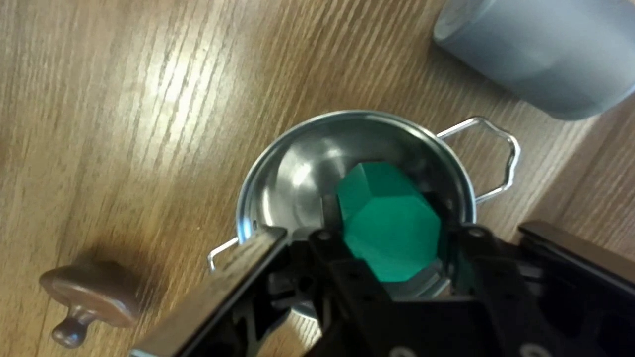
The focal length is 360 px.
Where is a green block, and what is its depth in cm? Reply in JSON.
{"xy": [391, 219], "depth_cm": 13.8}
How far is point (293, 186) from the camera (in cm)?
17.2
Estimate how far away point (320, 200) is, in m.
0.175
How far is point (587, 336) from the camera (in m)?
0.103
